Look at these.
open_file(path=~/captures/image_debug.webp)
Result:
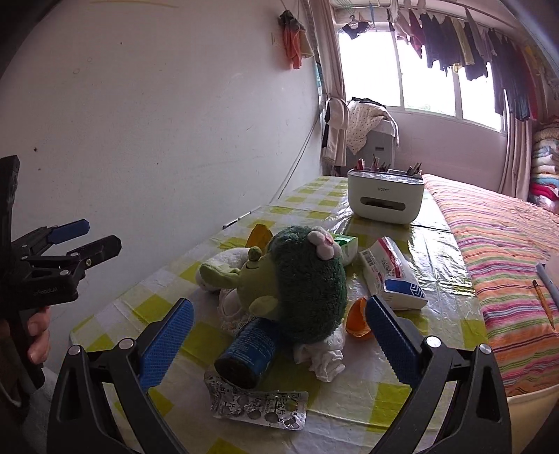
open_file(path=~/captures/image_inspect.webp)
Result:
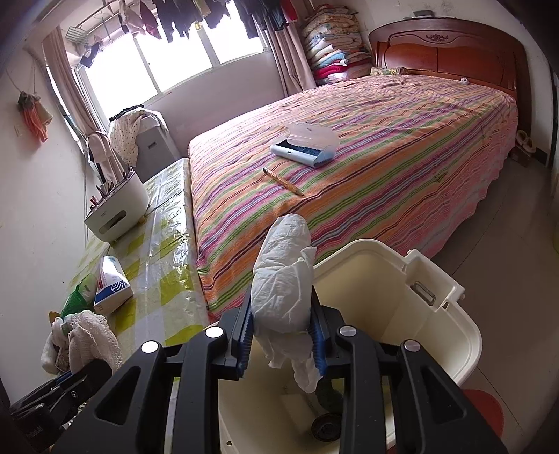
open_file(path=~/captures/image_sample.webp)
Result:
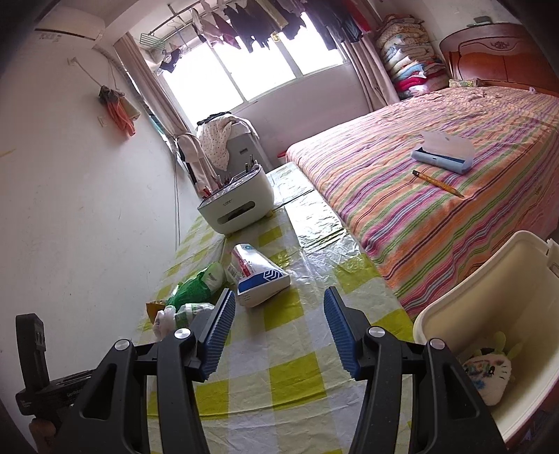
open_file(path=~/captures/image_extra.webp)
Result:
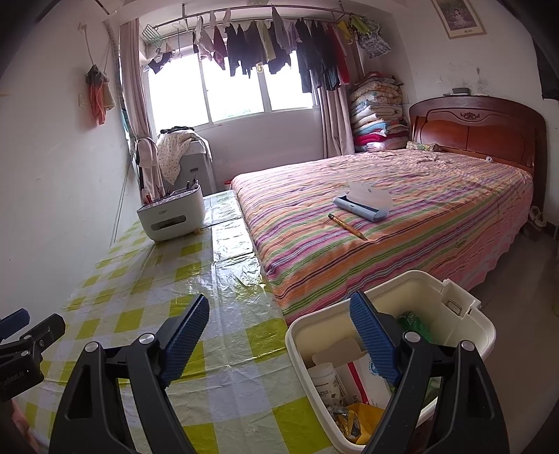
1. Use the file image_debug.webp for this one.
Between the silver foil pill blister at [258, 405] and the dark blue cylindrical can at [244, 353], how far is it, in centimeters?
5.5
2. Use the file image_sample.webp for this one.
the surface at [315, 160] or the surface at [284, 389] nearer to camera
surface at [284, 389]
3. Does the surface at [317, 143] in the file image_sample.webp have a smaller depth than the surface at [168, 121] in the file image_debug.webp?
No.
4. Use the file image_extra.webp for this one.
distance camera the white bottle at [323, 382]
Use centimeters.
19.7
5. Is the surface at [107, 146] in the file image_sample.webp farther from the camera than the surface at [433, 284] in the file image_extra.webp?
Yes.
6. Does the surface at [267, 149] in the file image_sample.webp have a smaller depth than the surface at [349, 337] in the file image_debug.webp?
No.
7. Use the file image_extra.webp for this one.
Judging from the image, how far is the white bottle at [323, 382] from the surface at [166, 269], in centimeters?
38.8
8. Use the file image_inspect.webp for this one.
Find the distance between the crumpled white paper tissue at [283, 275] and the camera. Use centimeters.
10.1
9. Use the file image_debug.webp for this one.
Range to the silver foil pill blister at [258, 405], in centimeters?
14.9
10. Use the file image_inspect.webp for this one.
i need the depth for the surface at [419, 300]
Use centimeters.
16.5
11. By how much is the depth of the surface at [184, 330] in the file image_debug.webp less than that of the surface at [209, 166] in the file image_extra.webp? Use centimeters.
202.7
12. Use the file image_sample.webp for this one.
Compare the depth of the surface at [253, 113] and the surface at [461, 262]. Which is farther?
surface at [253, 113]
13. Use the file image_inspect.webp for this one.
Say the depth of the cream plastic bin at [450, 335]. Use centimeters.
12.7
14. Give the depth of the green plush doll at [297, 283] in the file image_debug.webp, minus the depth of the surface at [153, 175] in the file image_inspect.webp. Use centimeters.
-165.4
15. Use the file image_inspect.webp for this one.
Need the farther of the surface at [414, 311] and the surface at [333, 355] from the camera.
surface at [414, 311]
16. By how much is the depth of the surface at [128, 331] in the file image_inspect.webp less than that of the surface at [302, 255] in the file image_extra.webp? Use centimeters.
15.6
